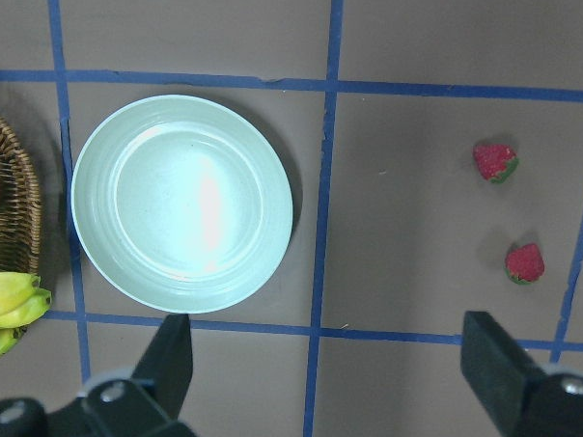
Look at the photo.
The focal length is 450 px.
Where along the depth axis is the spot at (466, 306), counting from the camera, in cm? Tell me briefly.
Maybe 43.4 centimeters.
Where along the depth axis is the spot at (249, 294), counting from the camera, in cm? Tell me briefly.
Around 41.1 centimeters.
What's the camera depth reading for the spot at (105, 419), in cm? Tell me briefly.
The spot at (105, 419) sits about 9.1 centimeters away.
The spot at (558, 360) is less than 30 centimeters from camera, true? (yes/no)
no
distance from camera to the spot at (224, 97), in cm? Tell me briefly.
The depth is 39.1 centimeters.
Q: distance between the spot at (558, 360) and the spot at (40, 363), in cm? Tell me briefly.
Just about 52.9 centimeters.
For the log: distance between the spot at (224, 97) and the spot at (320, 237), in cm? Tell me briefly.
Best guess: 15.3 centimeters.
